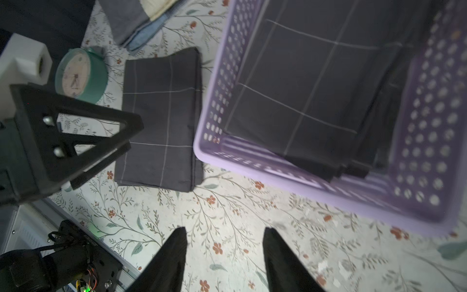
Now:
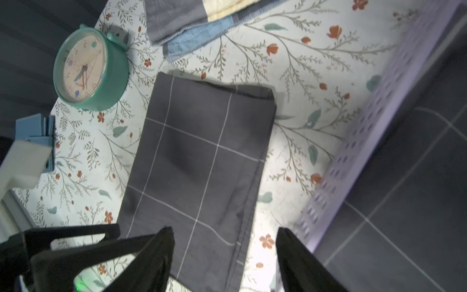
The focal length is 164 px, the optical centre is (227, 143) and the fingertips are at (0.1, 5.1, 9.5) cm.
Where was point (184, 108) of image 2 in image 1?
[145, 77]
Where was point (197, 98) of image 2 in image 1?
[153, 69]
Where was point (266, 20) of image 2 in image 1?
[186, 9]
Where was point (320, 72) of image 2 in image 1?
[222, 28]
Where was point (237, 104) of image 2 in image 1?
[175, 61]
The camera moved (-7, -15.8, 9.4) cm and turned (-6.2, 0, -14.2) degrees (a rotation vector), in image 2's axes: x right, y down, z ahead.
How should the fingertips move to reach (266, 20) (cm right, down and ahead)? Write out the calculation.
Match in image 1: (186, 9)
Lens distortion: small, but non-square pixels can throw off triangulation
Depth ≈ 22.4 cm
Right of the camera ≈ 5.4 cm
Down from the camera ≈ -15.7 cm
From the fingertips = (right, down, depth) - fingertips = (5.4, -15.7, 22.4) - (0.1, 5.1, 9.5) = (5.3, -20.8, 12.9) cm
Between the fingers? no
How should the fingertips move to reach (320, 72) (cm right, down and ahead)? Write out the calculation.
Match in image 1: (222, 28)
Lens distortion: small, but non-square pixels can throw off triangulation
Depth ≈ 20.0 cm
Right of the camera ≈ 11.4 cm
Down from the camera ≈ -8.1 cm
From the fingertips = (right, down, depth) - fingertips = (11.4, -8.1, 20.0) - (0.1, 5.1, 9.5) = (11.3, -13.2, 10.5) cm
Between the fingers? no
